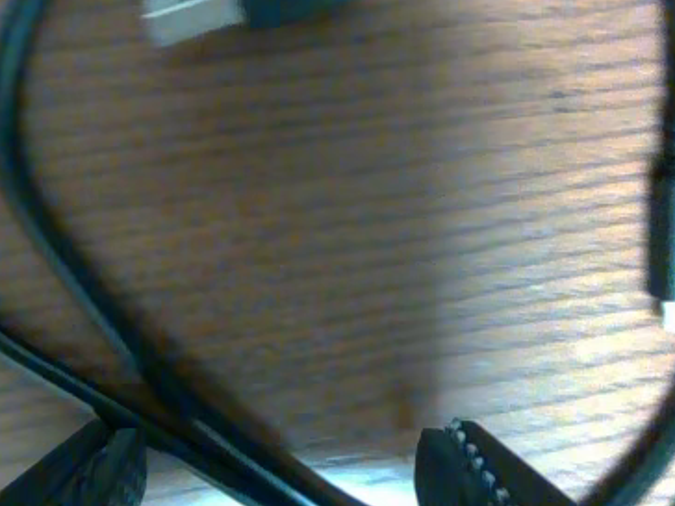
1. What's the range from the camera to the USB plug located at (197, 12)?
approx. 90 millimetres
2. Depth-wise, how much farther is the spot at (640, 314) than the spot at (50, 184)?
approx. 24 millimetres
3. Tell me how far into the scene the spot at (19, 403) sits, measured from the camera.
approx. 92 millimetres
